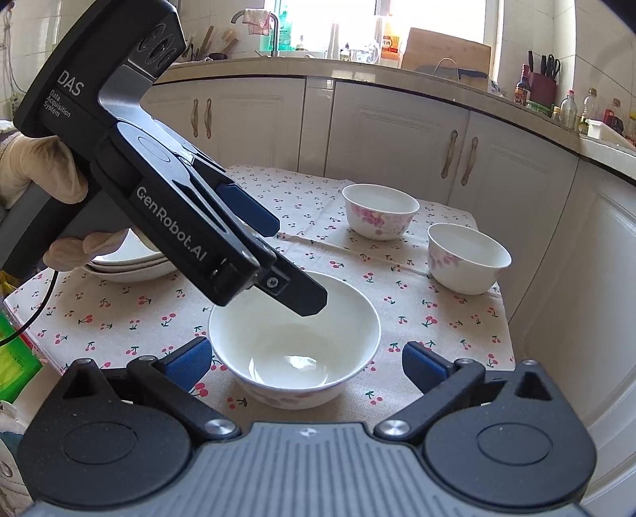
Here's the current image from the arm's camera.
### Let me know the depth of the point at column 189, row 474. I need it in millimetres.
Around 42 mm

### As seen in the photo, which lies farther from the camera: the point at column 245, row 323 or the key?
Key not found

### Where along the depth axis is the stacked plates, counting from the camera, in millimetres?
Around 245 mm

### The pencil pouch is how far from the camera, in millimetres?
Pencil pouch not found

